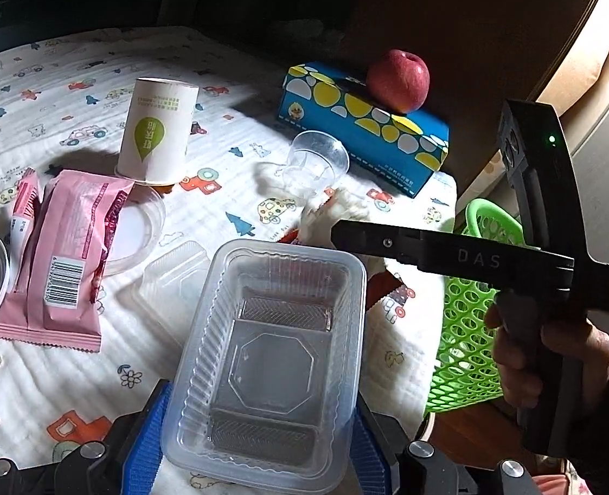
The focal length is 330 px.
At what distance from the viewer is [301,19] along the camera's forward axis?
623 mm

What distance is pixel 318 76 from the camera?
394mm

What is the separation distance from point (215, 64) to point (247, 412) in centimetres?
60.6

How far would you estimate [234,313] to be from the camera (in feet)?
0.47

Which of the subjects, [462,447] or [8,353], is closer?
[8,353]

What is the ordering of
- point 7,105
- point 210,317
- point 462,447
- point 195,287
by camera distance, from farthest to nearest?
point 462,447
point 7,105
point 195,287
point 210,317

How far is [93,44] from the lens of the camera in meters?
0.46

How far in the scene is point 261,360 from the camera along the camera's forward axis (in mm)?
132

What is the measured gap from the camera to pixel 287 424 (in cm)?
11.6

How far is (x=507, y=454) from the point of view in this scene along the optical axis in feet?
3.17

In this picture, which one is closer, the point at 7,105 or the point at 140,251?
the point at 140,251

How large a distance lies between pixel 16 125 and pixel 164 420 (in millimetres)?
395

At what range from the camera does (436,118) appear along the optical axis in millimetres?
474

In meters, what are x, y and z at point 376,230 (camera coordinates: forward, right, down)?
(0.181, 0.040, -0.010)

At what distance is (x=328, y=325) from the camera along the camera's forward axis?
0.14 m

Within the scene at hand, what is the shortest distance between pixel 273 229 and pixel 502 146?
0.20 metres

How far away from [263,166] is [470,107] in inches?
14.36

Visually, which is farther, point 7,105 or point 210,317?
point 7,105

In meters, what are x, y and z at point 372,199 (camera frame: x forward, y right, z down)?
(0.388, 0.081, -0.058)

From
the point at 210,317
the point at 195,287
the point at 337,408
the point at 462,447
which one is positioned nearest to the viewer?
the point at 337,408

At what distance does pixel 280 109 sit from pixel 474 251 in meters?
0.37

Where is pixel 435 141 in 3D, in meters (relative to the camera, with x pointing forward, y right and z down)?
(0.383, 0.165, -0.136)

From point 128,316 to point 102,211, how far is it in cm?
7.4
